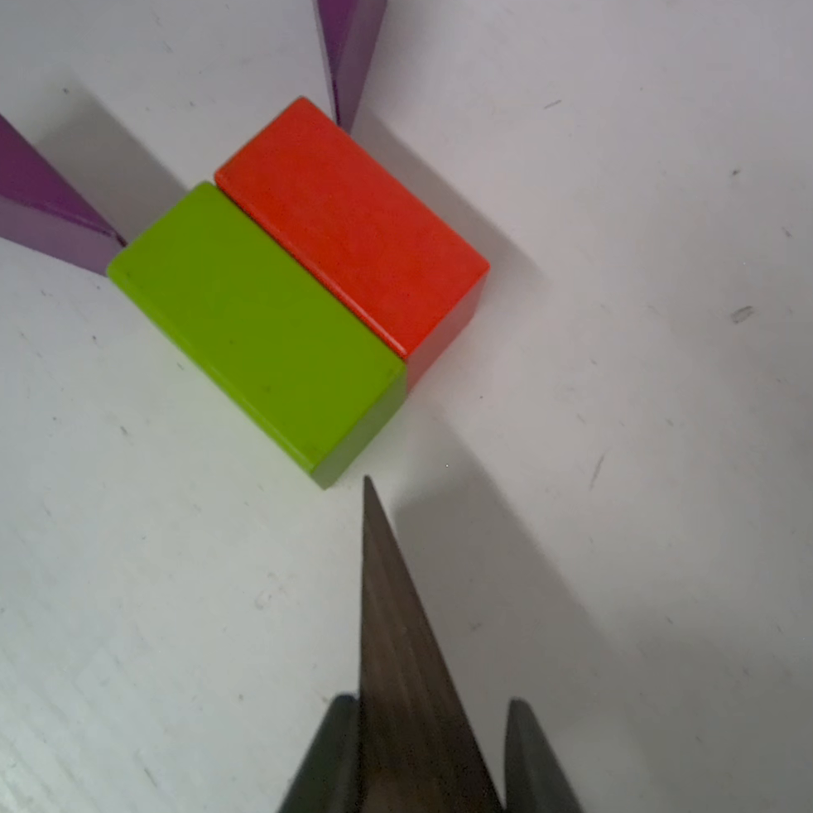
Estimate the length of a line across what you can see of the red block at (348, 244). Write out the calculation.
Physical span ≈ 2.8 cm
Edge pixels: (315, 276), (406, 189)
Span in pixels = √((406 - 315)² + (276 - 189)²) = 126 px
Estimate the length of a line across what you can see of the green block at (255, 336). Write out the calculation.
Physical span ≈ 2.9 cm
Edge pixels: (214, 379), (313, 278)
Span in pixels = √((313 - 214)² + (379 - 278)²) = 141 px
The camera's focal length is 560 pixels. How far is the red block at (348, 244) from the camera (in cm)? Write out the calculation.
Depth = focal length × physical span / span in pixels = 560 × 2.8 / 126 = 12.4 cm
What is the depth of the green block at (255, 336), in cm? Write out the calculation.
Depth = focal length × physical span / span in pixels = 560 × 2.9 / 141 = 11.5 cm
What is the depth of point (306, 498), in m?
0.137
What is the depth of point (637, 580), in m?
0.139
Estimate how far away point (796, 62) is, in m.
0.184
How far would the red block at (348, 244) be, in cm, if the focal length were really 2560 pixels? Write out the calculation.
Depth = focal length × physical span / span in pixels = 2560 × 2.8 / 126 = 56.9 cm
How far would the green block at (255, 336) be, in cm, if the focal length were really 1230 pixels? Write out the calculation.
Depth = focal length × physical span / span in pixels = 1230 × 2.9 / 141 = 25.3 cm
